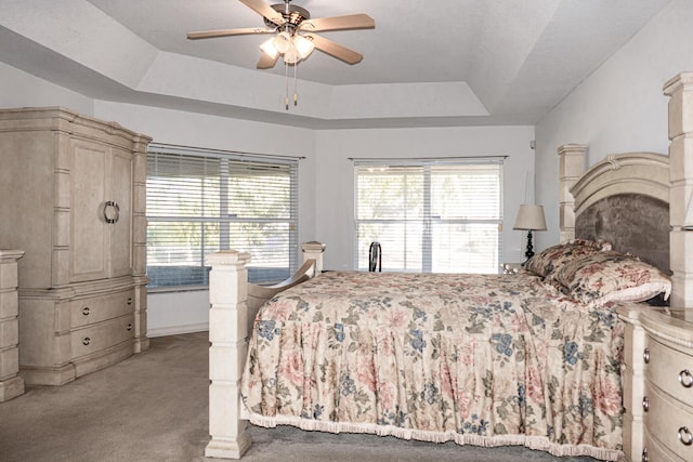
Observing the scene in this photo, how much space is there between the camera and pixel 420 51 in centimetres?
409

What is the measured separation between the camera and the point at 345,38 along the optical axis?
3.85 meters

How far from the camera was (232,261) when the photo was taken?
2.12 metres

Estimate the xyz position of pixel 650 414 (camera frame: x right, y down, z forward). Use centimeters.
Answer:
(112, 68, 172)

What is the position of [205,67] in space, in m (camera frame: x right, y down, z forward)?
(-1.35, -1.56, 4.46)

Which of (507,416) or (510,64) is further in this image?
(510,64)

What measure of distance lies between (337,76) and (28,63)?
2.62m

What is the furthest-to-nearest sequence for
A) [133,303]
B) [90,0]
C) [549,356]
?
[133,303]
[90,0]
[549,356]

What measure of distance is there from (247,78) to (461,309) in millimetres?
3492

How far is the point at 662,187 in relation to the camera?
235 cm

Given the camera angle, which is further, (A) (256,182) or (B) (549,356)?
(A) (256,182)

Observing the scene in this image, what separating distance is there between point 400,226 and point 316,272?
2.26m

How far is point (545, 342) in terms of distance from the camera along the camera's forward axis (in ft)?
6.81

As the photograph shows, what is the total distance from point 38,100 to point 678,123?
4451 millimetres

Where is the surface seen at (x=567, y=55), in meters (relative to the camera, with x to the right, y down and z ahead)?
(1.54, -1.22, 3.25)

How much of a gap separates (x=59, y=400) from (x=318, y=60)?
133 inches

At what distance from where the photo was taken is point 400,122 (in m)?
5.25

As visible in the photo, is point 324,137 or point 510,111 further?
point 324,137

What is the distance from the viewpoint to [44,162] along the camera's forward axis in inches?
130

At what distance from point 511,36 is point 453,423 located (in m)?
2.59

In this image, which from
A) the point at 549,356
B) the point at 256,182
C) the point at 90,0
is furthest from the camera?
the point at 256,182

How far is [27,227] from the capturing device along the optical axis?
10.9 feet

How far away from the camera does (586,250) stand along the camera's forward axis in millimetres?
2756
